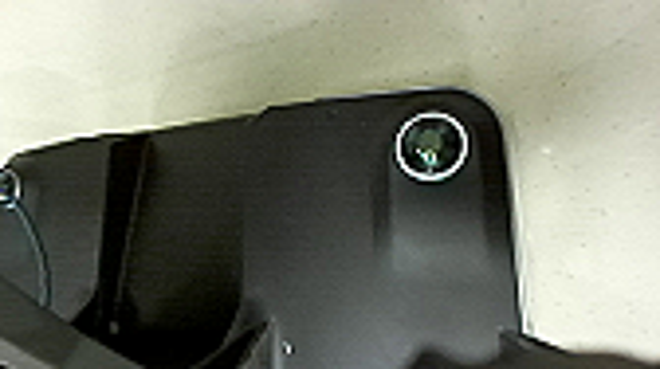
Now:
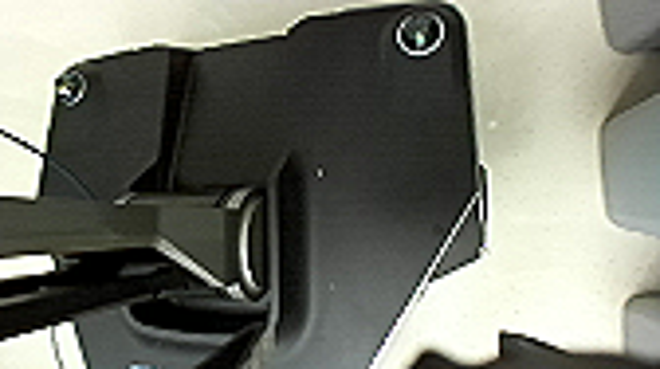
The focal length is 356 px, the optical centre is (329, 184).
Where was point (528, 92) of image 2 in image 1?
[596, 162]
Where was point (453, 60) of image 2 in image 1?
[484, 187]
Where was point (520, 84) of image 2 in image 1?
[584, 151]
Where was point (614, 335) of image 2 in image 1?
out of view
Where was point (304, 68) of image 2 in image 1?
[266, 184]
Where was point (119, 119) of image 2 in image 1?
[57, 230]
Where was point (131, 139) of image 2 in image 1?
[68, 258]
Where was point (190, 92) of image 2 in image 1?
[142, 189]
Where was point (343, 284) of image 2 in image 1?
out of view
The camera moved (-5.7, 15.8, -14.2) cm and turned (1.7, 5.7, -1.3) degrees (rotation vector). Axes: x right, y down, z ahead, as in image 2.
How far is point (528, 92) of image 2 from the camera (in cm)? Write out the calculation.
Same point in image 1: (596, 162)
Lens distortion: small
With the camera's turn undone = (596, 162) rotated by (-1.7, -5.7, 1.3) degrees = (544, 179)
Disparity in y = 179 - 92 = 87 px
Pixels from centre = 179 - 184 = -5 px
Depth = (focal length * move down - pixels from centre * move ahead) / disparity = (356 * 15.8 - (-5) * (-14.2)) / 87 = (5624.8 - 71) / 87 = 5553.8 / 87 = 63.8 cm
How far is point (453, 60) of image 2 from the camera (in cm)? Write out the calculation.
Same point in image 1: (484, 187)
Lens distortion: small
With the camera's turn undone = (484, 187) rotated by (-1.7, -5.7, 1.3) degrees = (443, 200)
Disparity in y = 200 - 60 = 140 px
Pixels from centre = 200 - 184 = 16 px
Depth = (focal length * move down - pixels from centre * move ahead) / disparity = (356 * 15.8 - 16 * (-14.2)) / 140 = (5624.8 - (-227.2)) / 140 = 5852 / 140 = 41.8 cm
